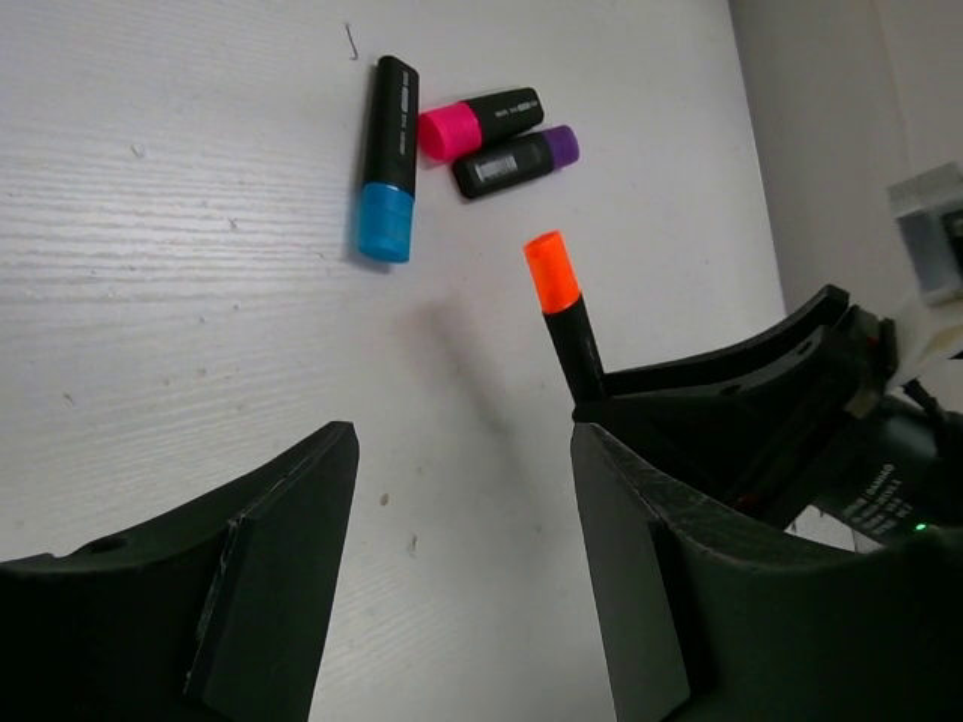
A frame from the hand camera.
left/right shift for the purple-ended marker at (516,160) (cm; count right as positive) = 2.5
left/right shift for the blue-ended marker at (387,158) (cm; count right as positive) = -4.0
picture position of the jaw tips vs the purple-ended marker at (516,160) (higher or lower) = lower
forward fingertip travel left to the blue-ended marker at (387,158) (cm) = 17.1
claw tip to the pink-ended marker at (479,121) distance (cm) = 23.0
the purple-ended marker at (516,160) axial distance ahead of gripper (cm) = 22.9
